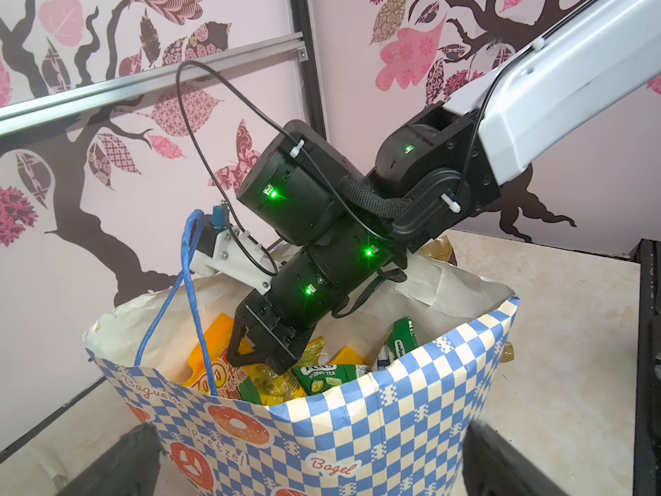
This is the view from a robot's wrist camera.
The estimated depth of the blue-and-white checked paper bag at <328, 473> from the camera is 173 mm.
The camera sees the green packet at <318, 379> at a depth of 377 mm.
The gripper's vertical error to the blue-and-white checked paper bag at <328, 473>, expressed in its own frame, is 87 mm down.
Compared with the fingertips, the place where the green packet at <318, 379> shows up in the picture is higher.
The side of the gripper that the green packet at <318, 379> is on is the right.
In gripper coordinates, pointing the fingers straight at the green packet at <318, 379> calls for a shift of 17 mm right and 199 mm down.
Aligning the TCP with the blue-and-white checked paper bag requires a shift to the right.
